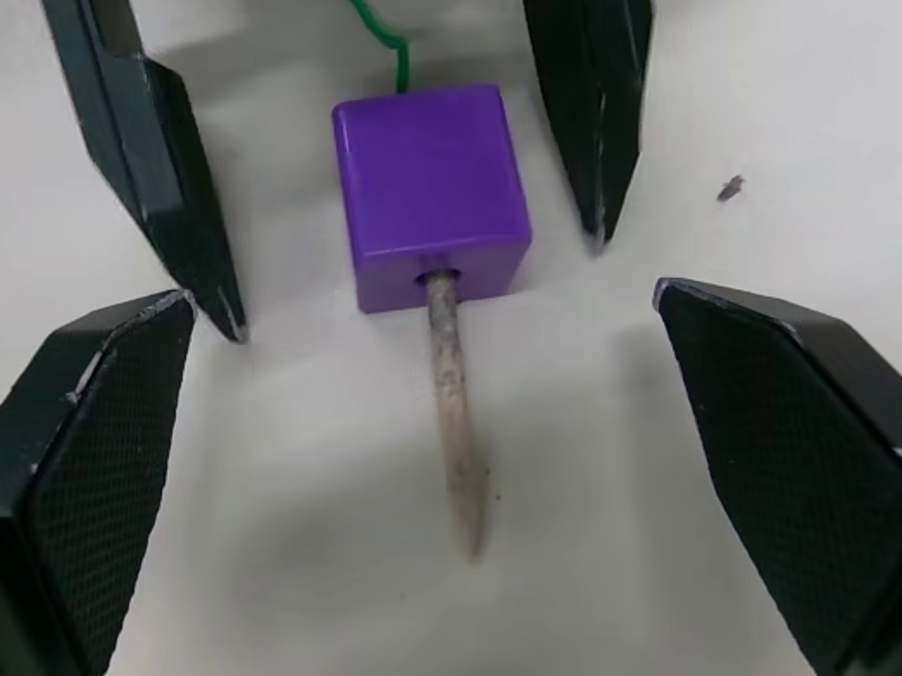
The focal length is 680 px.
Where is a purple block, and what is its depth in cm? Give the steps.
Pixel: (428, 175)
Opposite edges: (420, 93), (444, 268)
Size in pixels = sqrt((444 - 420)^2 + (268 - 93)^2) = 177 px
True size ≈ 2.9 cm
Depth = focal length * true size / size in pixels = 680 * 2.9 / 177 = 11.1 cm
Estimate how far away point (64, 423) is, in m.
0.062
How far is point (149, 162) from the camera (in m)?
0.107
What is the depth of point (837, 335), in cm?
7.3
